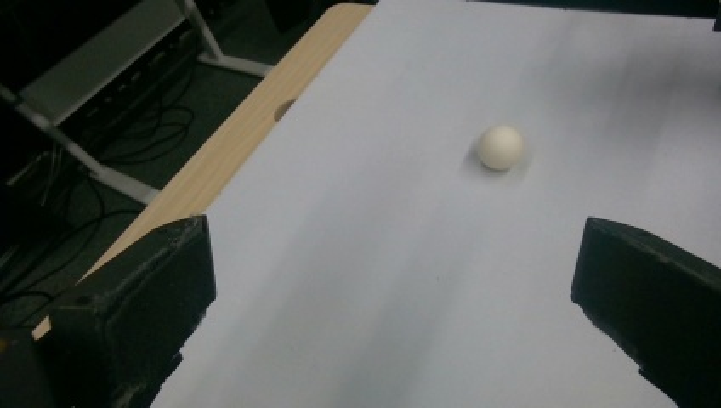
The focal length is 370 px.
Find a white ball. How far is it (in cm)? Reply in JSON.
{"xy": [500, 147], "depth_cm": 31.9}
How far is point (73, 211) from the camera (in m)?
1.454
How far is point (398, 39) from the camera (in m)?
0.489
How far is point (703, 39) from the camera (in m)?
0.386
